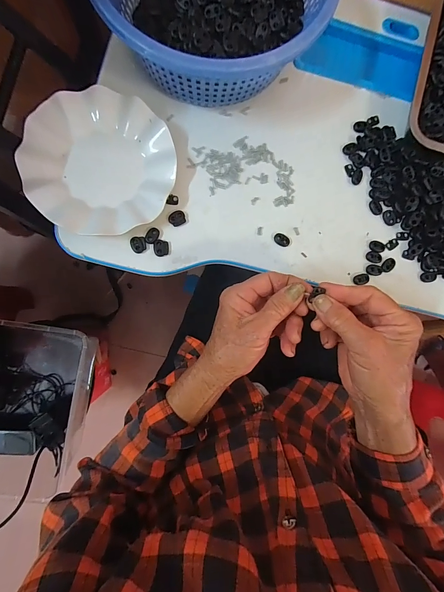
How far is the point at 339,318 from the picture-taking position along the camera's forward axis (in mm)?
254

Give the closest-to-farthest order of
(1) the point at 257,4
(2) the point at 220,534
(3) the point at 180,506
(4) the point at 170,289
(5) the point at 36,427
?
1. (2) the point at 220,534
2. (3) the point at 180,506
3. (1) the point at 257,4
4. (5) the point at 36,427
5. (4) the point at 170,289

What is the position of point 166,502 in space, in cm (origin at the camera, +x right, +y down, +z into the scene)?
(-6.2, 23.1, 32.2)

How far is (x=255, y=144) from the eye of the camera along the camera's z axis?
0.395 m

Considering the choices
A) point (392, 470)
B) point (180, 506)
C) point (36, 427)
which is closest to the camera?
point (392, 470)

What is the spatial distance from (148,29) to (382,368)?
490 millimetres

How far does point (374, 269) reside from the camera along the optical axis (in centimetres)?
39.5

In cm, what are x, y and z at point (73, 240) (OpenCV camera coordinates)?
(-18.5, -6.9, 35.9)

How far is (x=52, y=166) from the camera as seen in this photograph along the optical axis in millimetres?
360

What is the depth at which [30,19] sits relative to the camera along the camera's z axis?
1.440 feet

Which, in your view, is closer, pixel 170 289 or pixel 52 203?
pixel 52 203

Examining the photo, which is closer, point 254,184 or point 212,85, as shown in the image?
point 212,85

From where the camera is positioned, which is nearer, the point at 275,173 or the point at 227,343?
the point at 227,343

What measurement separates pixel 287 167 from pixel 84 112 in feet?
0.889

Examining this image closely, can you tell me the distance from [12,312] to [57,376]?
0.386m

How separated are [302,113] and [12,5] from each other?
17.70 inches

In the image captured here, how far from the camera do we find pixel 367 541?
23.4 cm

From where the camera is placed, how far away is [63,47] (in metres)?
0.482

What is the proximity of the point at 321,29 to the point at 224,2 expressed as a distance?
0.133 metres

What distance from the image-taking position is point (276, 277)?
28.1cm

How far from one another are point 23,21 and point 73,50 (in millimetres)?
79

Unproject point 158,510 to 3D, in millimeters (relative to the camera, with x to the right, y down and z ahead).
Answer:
(-70, 237, 318)

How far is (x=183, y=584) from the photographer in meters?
0.192
